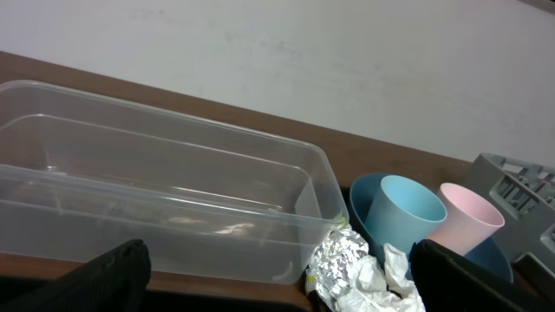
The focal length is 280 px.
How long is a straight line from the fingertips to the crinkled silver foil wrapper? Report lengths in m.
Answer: 0.213 m
